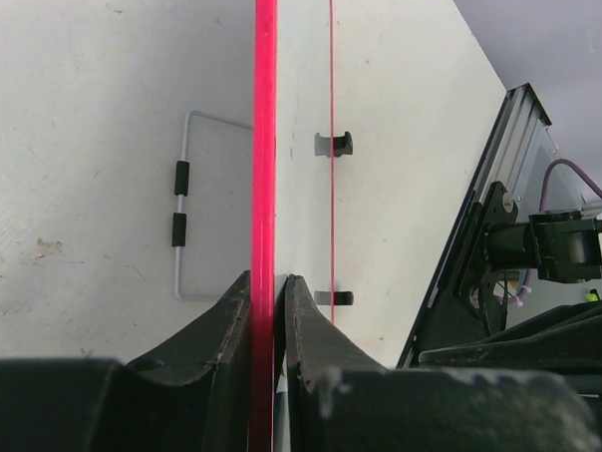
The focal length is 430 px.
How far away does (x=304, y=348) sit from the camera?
0.270ft

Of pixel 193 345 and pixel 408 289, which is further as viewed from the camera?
pixel 408 289

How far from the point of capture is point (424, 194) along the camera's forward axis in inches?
21.10

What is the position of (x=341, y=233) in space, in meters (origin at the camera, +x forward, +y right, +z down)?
(0.445, 0.041, 0.008)

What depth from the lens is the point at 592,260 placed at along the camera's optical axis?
1.565ft

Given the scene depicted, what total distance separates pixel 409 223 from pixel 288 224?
39.7 cm

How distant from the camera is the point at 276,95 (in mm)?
121

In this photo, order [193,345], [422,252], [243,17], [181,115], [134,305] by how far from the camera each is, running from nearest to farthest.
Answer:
[193,345]
[134,305]
[181,115]
[243,17]
[422,252]

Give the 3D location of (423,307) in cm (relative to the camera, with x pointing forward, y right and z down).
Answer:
(51.9, 14.6, 9.8)

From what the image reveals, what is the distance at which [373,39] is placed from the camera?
1.655 ft

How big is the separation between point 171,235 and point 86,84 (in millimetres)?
126

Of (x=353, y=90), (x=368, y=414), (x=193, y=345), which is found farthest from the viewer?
(x=353, y=90)

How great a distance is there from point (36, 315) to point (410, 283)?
14.92 inches

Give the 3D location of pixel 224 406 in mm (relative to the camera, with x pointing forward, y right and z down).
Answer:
(65, -12, 28)

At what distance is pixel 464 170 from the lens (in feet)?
1.96

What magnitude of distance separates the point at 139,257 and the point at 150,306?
0.04 meters

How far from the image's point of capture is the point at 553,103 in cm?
73.5

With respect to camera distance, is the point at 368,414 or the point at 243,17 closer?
the point at 368,414

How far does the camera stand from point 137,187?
12.65 inches

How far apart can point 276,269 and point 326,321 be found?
2.4 centimetres

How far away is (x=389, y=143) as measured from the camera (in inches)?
19.85

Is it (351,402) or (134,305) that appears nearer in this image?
(351,402)

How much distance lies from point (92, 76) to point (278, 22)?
240mm
